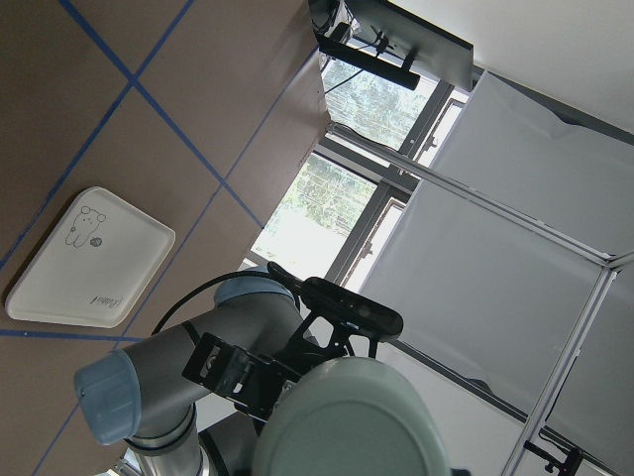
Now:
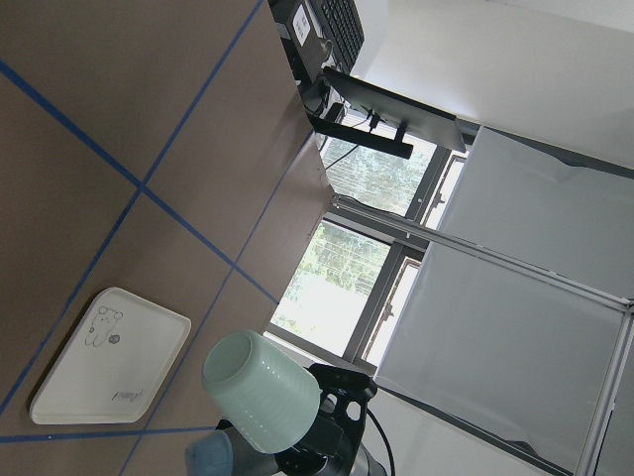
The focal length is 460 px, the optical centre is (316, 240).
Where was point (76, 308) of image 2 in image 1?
[58, 204]
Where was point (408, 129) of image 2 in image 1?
[417, 57]
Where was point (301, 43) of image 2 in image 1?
out of view
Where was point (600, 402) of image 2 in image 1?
[567, 347]
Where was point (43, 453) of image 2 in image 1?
[18, 349]
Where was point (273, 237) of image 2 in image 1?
[265, 158]
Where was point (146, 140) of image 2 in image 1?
[141, 26]
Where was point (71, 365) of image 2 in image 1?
[51, 263]
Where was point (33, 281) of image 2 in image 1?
[12, 168]
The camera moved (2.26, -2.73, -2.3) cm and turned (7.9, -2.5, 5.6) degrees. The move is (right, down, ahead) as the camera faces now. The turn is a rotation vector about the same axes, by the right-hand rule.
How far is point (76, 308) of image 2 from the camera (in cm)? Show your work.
Same point in image 1: (58, 204)
Lens distortion: small
With the camera's turn undone = (58, 204) rotated by (-7.9, 2.5, -5.6) degrees = (84, 291)
Disparity in y = 291 - 308 = -17 px
Pixels from centre = 291 - 240 = 51 px
Depth = (focal length × move down - pixels from centre × move ahead) / disparity = (460 × (-2.73) - 51 × (-2.3)) / (-17) = (-1255.8 - (-117.3)) / (-17) = -1138.5 / (-17) = 67.0 cm
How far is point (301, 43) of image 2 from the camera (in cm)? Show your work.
Same point in image 1: out of view, so can't triangulate
Estimated depth ≈ 105.1 cm
